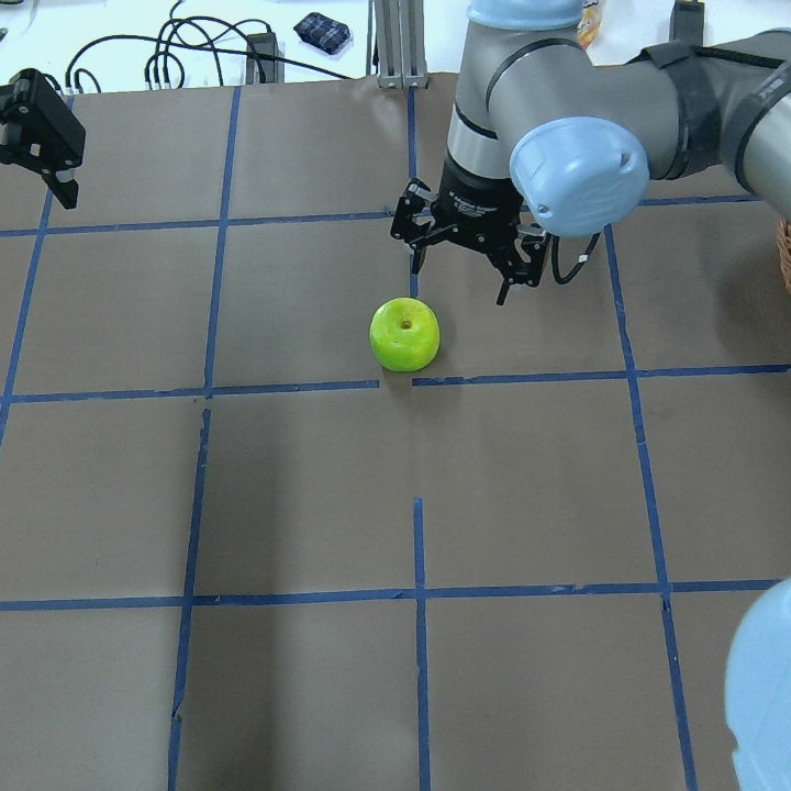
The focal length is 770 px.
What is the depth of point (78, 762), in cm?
74.0
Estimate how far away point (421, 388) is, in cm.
87.8
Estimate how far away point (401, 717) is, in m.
0.740
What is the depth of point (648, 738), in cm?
71.7
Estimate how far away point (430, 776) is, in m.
0.716
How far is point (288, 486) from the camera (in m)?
0.839
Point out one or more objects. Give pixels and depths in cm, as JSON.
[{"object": "aluminium frame post", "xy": [401, 58], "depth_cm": 102.3}, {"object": "black power adapter", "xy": [265, 56], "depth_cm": 117.9}, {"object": "dark blue pouch", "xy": [329, 35], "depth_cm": 121.0}]
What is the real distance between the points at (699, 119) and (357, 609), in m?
0.542
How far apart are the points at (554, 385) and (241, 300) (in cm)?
39.2
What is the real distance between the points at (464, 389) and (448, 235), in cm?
22.2
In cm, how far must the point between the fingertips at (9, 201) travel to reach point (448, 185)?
33.5
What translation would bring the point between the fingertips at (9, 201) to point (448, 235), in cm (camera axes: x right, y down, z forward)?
32.1, -1.0, 16.2
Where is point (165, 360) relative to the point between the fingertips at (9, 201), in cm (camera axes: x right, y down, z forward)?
-0.2, 9.6, 37.0
